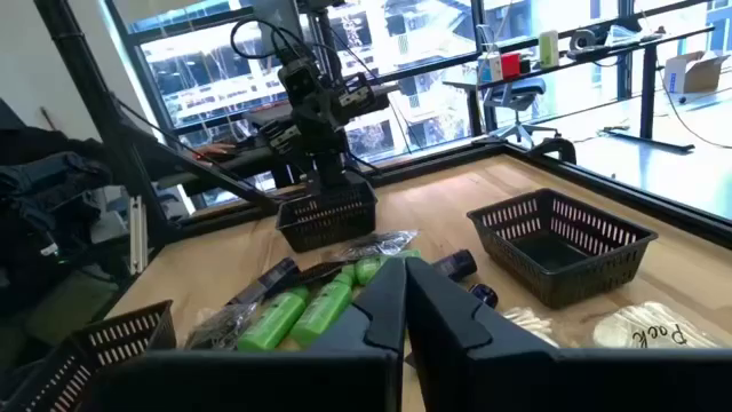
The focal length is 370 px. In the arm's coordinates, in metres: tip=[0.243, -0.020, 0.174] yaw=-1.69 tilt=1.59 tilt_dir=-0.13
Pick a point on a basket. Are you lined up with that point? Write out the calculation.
Basket: pixel (570, 250)
Where the gripper would land if lowered vertically: below the picture
Offset right in the picture ≈ 0.177 m
Offset up in the picture ≈ 0.282 m
Picture right, in the arm's axes = (cos(yaw), sin(yaw)) = (cos(-1.69), sin(-1.69)) = (-0.119, -0.993)
Picture up, in the arm's axes = (-sin(yaw), cos(yaw)) = (0.993, -0.119)
Move = offset right · picture right + offset up · picture up = 0.177 · (-0.119, -0.993) + 0.282 · (0.993, -0.119) = (0.259, -0.209) m
Goal = tip + move = (0.243, -0.020) + (0.259, -0.209) = (0.502, -0.229) m
Distance to move = √(0.259² + (-0.209)²) = 0.333 m
Lined up (within 0.02 m)? 0.333 ≥ 0.02, so no
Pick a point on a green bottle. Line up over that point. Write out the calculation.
Green bottle: pixel (324, 310)
Where the gripper would land if lowered vertically: below the picture
Offset right in the picture ≈ -0.098 m
Offset up in the picture ≈ 0.225 m
Picture right, in the arm's axes = (cos(yaw), sin(yaw)) = (cos(-1.69), sin(-1.69)) = (-0.119, -0.993)
Picture up, in the arm's axes = (-sin(yaw), cos(yaw)) = (0.993, -0.119)
Move = offset right · picture right + offset up · picture up = -0.098 · (-0.119, -0.993) + 0.225 · (0.993, -0.119) = (0.235, 0.071) m
Goal = tip + move = (0.243, -0.020) + (0.235, 0.071) = (0.478, 0.051) m
Distance to move = √(0.235² + 0.071²) = 0.245 m
Lined up already (within 0.02 m)? 0.245 ≥ 0.02, so no
